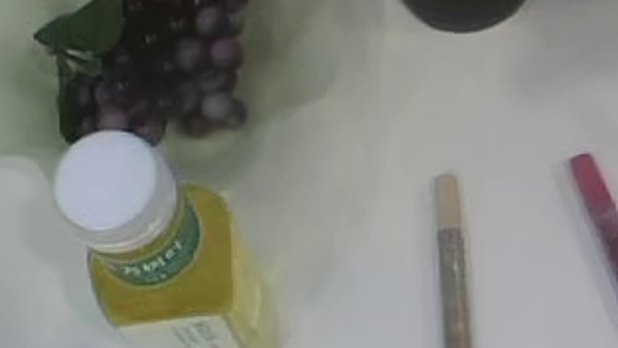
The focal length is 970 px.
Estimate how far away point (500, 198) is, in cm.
52.7
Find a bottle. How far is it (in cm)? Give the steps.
Pixel: (174, 277)
Edges: (95, 291), (234, 225)
Size in the image = √((234 − 95)² + (291 − 225)²) = 154 px
Physical size ≈ 6.2 cm
Depth = focal length × physical size / size in the image = 970 × 6.2 / 154 = 39.1 cm
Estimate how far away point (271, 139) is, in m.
0.560
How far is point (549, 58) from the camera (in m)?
0.555
